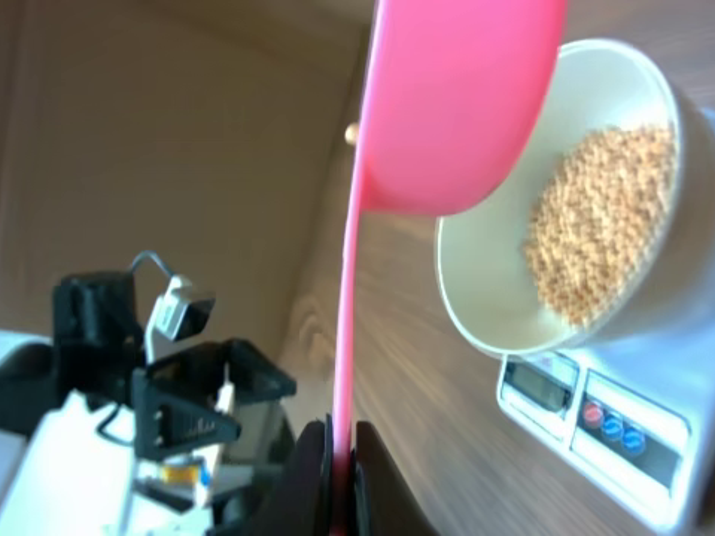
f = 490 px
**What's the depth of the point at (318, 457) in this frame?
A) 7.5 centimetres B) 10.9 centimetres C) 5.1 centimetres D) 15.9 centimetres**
A) 7.5 centimetres

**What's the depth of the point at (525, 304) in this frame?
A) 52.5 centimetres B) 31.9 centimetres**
B) 31.9 centimetres

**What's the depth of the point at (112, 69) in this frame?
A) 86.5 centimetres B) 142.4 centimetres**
A) 86.5 centimetres

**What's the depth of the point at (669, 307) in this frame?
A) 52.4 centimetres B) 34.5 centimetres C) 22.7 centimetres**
C) 22.7 centimetres

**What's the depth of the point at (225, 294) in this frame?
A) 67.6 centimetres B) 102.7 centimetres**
B) 102.7 centimetres

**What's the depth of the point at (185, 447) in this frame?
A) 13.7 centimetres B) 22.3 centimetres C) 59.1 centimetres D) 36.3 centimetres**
D) 36.3 centimetres

